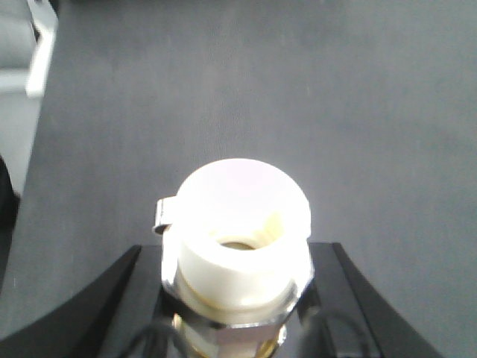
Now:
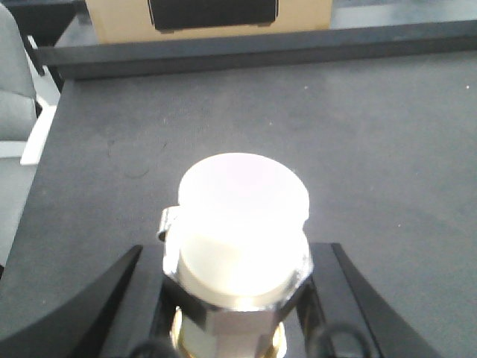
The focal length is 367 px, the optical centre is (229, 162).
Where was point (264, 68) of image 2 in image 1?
out of view
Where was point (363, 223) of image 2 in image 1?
[379, 142]
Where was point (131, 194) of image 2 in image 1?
[140, 119]
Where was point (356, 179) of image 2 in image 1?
[374, 96]
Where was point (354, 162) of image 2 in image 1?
[372, 79]
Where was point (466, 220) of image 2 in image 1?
out of view
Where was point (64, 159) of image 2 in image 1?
[68, 85]
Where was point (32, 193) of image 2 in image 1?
[40, 120]
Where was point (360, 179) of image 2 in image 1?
[378, 96]
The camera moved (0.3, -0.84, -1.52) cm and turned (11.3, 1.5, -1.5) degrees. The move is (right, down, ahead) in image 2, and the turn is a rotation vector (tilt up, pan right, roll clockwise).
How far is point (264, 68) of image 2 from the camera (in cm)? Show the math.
In image 1: out of view, so can't triangulate
Depth: about 77.9 cm
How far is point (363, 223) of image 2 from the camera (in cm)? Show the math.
In image 1: (379, 142)
Lens distortion: small
Without the rotation = (379, 142) rotated by (-11.3, -1.5, 1.5) degrees = (369, 218)
Parallax in x = 369 - 363 = 6 px, too small to triangulate
Depth: about 53.6 cm
